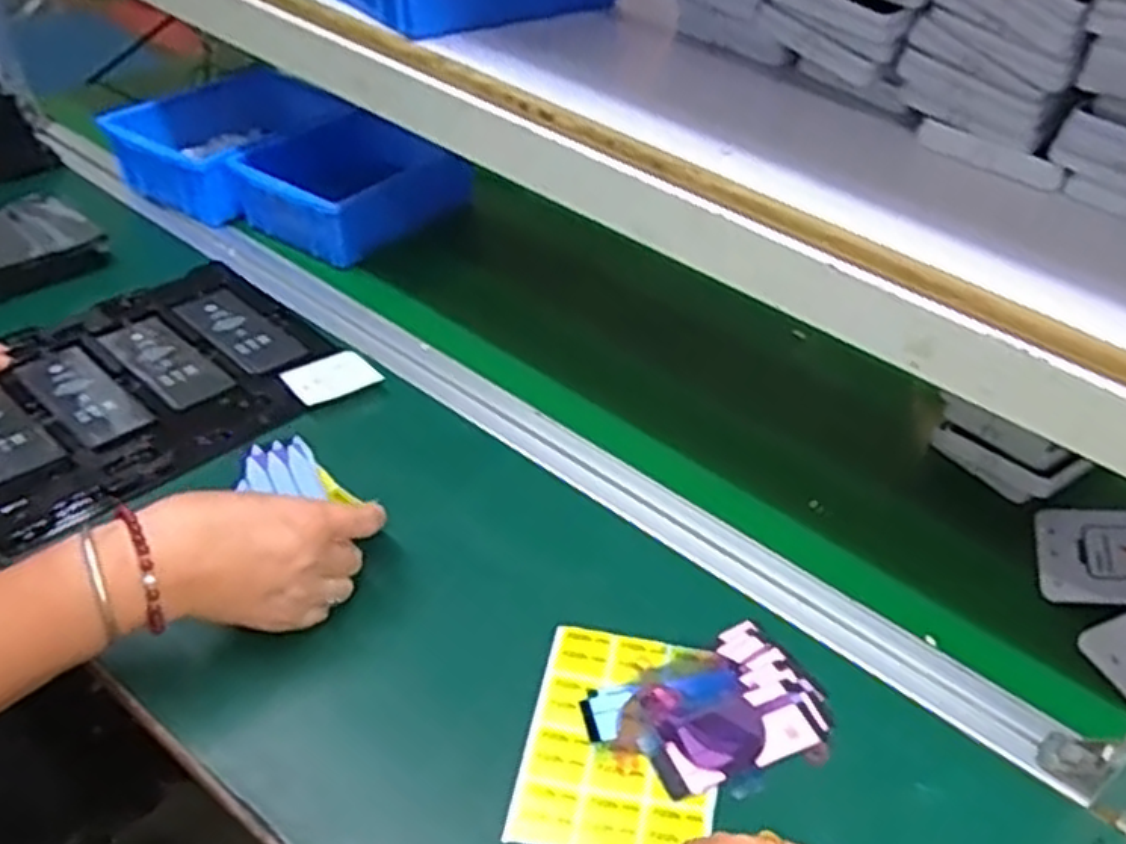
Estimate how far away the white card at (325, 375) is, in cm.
70.4
